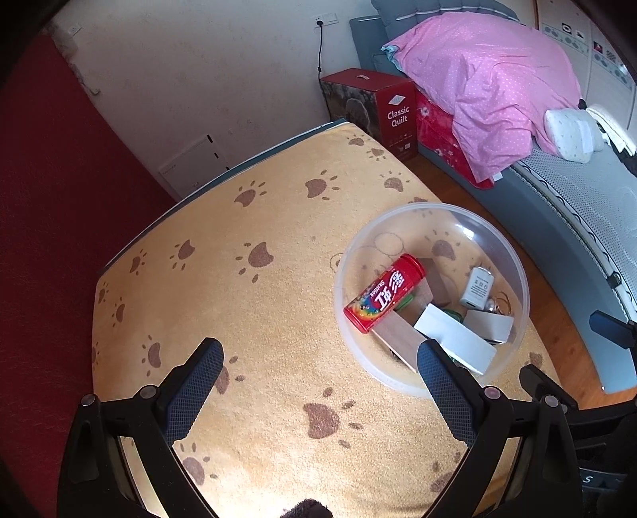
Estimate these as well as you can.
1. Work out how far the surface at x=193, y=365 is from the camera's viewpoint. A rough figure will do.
~3 in
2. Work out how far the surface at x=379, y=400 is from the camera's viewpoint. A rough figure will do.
~9 in
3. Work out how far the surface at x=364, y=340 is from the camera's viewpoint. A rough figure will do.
~10 in
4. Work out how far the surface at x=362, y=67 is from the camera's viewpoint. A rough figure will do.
~47 in
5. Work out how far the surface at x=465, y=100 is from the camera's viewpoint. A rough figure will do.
~28 in
